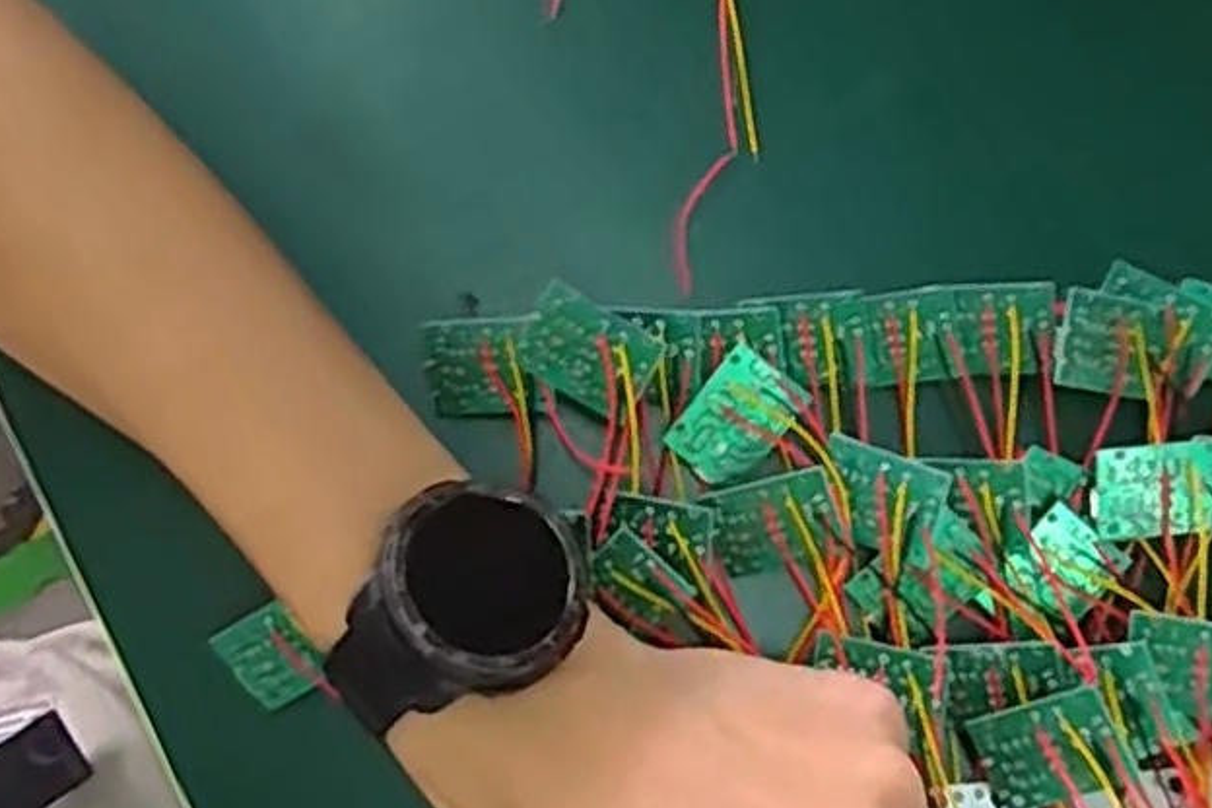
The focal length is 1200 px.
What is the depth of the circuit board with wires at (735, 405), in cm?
32.8
